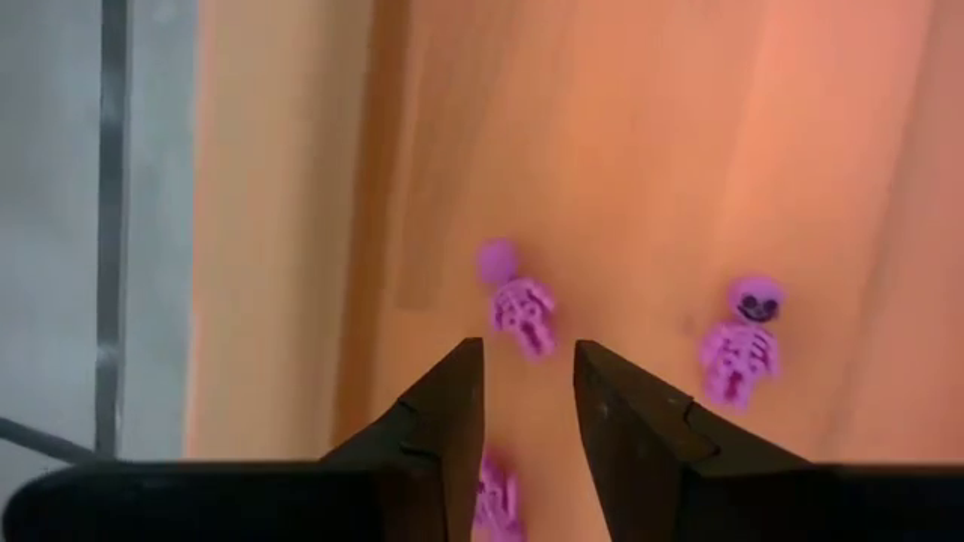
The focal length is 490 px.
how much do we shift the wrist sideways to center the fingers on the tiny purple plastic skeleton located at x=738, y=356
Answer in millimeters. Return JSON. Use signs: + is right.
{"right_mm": 54}
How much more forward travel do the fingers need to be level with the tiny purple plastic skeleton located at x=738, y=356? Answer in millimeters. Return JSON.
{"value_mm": 12}
